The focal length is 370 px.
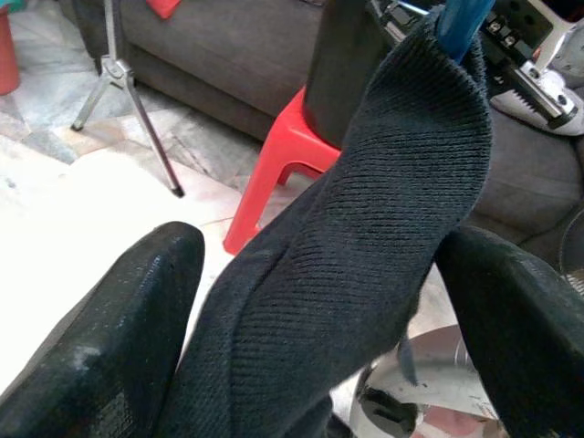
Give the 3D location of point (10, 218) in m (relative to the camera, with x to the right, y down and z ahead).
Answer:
(-0.694, 0.002, 0.889)

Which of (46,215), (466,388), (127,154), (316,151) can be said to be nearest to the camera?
(466,388)

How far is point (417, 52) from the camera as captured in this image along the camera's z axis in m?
0.081

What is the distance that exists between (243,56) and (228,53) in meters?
0.041

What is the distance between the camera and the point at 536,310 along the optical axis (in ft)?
0.210

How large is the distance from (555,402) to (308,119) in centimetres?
73.5

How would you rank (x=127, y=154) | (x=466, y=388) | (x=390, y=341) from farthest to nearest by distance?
(x=127, y=154) → (x=466, y=388) → (x=390, y=341)

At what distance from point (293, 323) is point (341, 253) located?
0.019m

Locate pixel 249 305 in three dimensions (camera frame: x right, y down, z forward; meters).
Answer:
(-0.010, 0.019, 0.079)

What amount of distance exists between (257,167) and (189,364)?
76.2 cm

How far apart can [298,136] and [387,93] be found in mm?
675

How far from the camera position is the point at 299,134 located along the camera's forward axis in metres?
0.749

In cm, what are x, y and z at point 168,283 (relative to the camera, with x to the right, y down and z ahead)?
(-2.6, 1.3, 7.4)

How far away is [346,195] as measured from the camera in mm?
86

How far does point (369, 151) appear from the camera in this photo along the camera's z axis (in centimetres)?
8.8

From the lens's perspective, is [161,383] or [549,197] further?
[549,197]

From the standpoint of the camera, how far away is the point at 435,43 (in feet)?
0.259

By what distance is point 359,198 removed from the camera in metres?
0.086

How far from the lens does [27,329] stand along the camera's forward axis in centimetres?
75.8

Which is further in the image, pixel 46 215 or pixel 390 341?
pixel 46 215

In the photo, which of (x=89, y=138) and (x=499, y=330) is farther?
(x=89, y=138)

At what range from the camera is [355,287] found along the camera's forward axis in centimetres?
8.2

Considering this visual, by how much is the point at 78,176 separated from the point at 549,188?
4.112 feet
